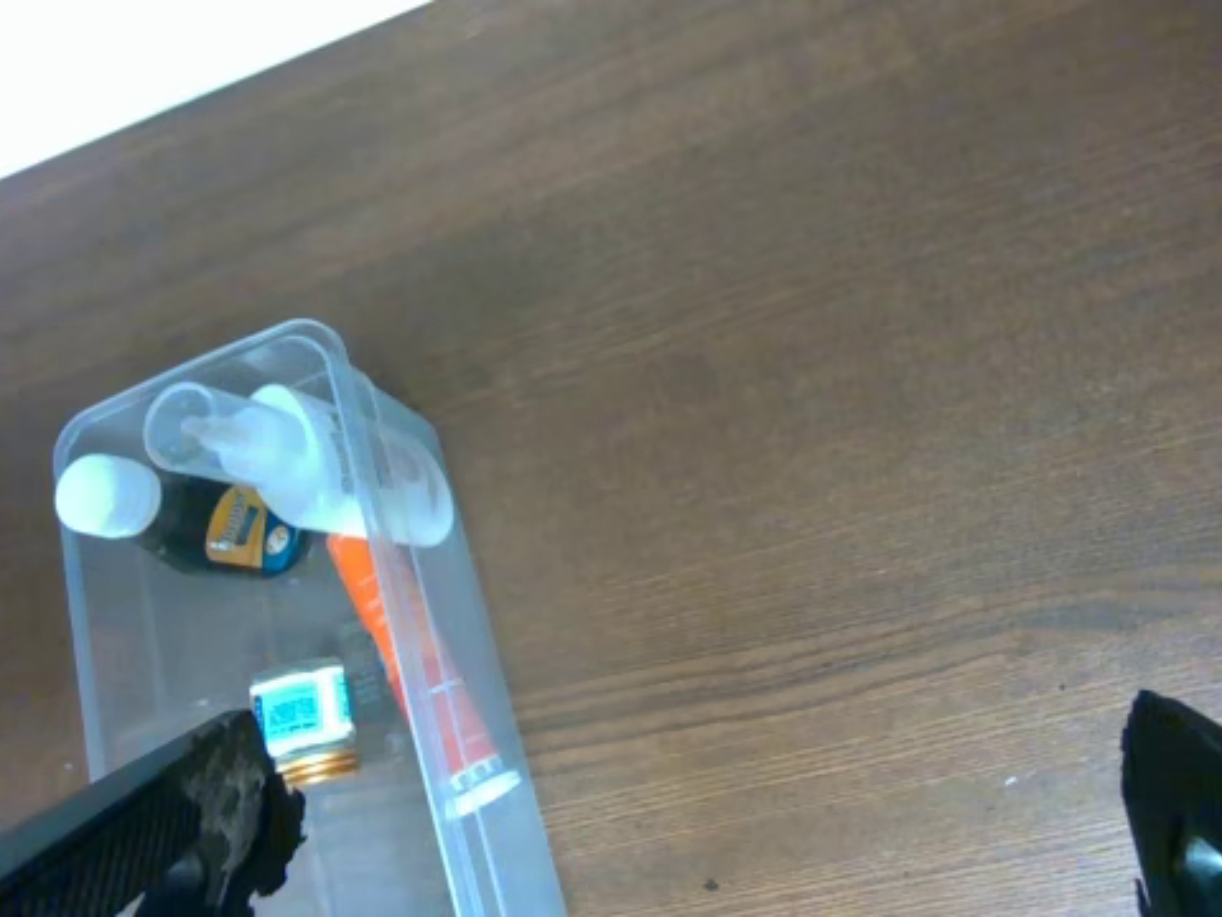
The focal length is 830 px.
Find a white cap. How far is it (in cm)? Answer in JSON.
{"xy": [105, 495], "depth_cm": 30.5}
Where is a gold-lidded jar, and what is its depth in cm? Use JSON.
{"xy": [299, 691], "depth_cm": 35.8}
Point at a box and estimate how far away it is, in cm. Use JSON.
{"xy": [367, 857], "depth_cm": 37.2}
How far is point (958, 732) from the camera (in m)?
0.33
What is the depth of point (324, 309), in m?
0.44
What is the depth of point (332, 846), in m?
0.38
